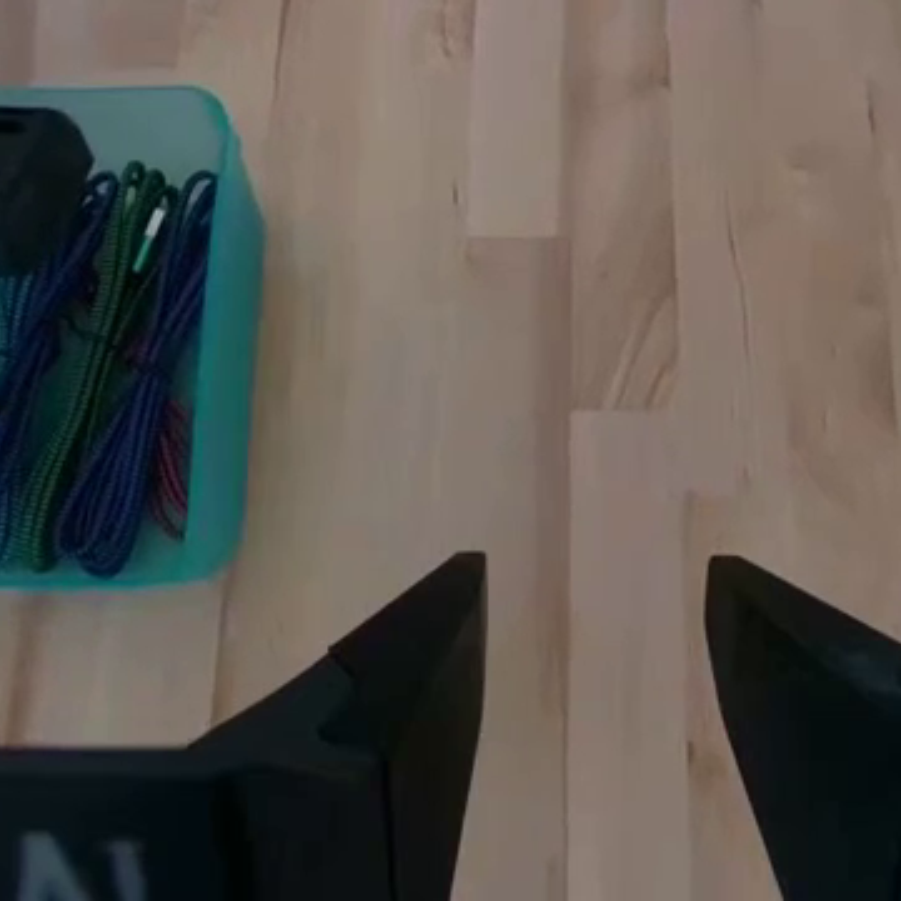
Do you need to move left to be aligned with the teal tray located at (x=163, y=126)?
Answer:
yes
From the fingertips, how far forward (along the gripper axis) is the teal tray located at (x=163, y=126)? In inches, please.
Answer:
10.4 inches
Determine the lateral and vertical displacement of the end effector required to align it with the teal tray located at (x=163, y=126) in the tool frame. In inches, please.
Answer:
left 6.5 inches, up 2.8 inches
